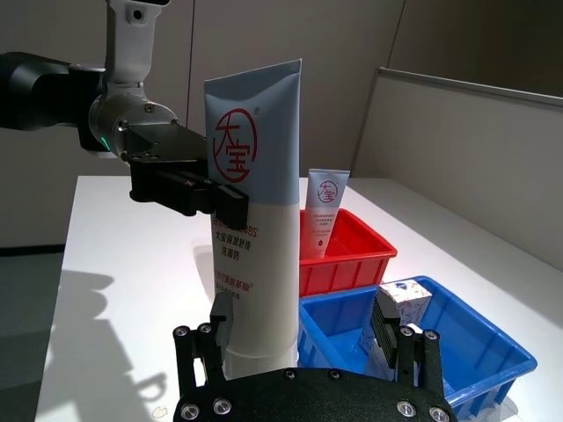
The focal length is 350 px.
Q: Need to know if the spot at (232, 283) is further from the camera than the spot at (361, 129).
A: No
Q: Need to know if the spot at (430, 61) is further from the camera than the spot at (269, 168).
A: Yes
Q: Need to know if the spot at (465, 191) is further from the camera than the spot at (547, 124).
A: Yes
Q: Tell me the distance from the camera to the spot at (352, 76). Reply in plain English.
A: The spot at (352, 76) is at a depth of 1408 millimeters.
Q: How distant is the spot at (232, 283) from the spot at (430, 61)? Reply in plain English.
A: Measured point to point, the spot at (430, 61) and the spot at (232, 283) are 1665 millimeters apart.
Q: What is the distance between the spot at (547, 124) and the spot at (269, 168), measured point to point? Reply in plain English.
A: Taking depth into account, the spot at (547, 124) and the spot at (269, 168) are 859 millimeters apart.
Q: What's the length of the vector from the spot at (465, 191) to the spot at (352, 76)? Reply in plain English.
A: The direct distance between the spot at (465, 191) and the spot at (352, 76) works out to 708 millimeters.
